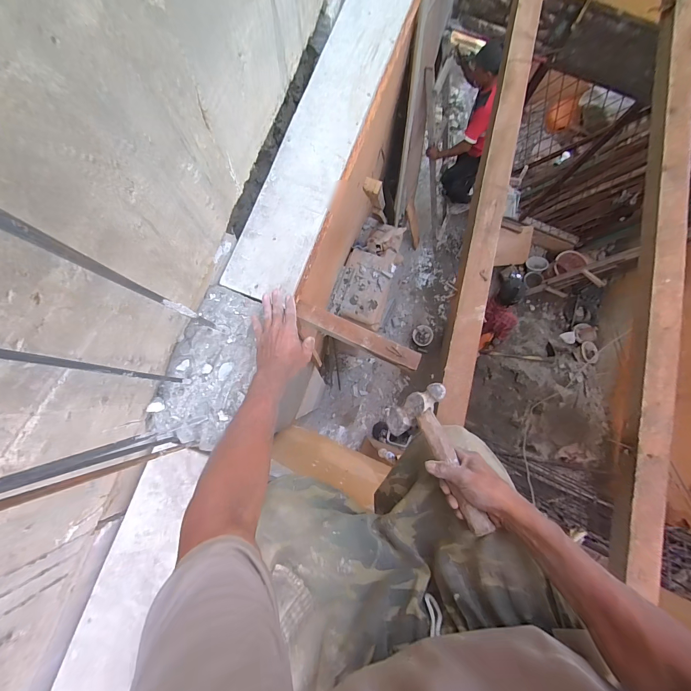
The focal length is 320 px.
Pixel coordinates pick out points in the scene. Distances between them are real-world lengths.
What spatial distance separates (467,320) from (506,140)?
0.465 meters

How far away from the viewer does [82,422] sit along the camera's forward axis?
416 mm

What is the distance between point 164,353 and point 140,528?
32.7 centimetres

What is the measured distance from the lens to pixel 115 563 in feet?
1.870

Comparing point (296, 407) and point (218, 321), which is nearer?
point (218, 321)

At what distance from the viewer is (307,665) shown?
409mm

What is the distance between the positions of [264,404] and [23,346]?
259mm

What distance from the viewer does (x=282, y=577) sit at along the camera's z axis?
0.472m

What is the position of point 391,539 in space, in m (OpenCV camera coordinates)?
(0.075, 0.320, 0.531)

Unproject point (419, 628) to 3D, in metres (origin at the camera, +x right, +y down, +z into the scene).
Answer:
(0.099, 0.380, 0.433)

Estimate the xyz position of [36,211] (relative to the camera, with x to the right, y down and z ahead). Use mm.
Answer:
(-266, -115, 277)

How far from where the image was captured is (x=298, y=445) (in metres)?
1.340

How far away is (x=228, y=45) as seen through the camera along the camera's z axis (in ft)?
1.445

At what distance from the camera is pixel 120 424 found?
0.495 meters

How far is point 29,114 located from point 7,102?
0.015 metres

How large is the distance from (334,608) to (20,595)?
40.8cm

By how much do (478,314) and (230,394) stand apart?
548 mm

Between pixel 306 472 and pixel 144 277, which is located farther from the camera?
pixel 306 472

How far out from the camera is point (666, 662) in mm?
298

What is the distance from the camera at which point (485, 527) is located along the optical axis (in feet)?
1.405

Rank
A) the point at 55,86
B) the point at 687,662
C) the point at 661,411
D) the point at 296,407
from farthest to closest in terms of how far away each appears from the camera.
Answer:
the point at 296,407, the point at 661,411, the point at 687,662, the point at 55,86

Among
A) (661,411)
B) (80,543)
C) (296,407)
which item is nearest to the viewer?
(80,543)

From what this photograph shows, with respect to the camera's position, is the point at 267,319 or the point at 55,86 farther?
the point at 267,319
